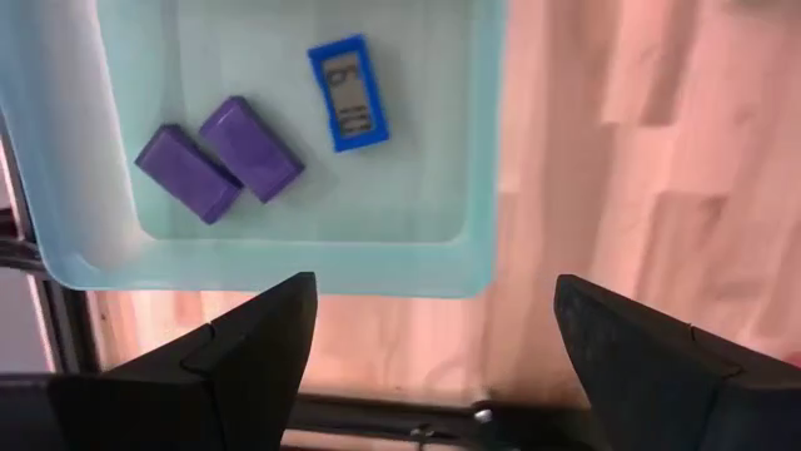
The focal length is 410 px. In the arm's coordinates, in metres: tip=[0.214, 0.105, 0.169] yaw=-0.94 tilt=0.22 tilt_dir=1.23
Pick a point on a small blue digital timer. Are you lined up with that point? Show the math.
Small blue digital timer: pixel (341, 58)
Spot straight below the gripper: (449, 215)
Error right in the image ≈ -0.064 m
Error up in the image ≈ 0.096 m
Image right, in the arm's axes = (cos(yaw), sin(yaw)) = (cos(-0.94), sin(-0.94)) = (0.590, -0.808)
Image up, in the arm's axes = (-sin(yaw), cos(yaw)) = (0.808, 0.590)
Move = error right * image right + error up * image up = -0.064 * (0.590, -0.808) + 0.096 * (0.808, 0.590) = (0.040, 0.108) m
Target = tip + move = (0.214, 0.105) + (0.040, 0.108) = (0.254, 0.213) m
Length of the move = sqrt(0.040^2 + 0.108^2) = 0.115 m
Lined up (within 0.02 m)? 0.115 >= 0.02, so no
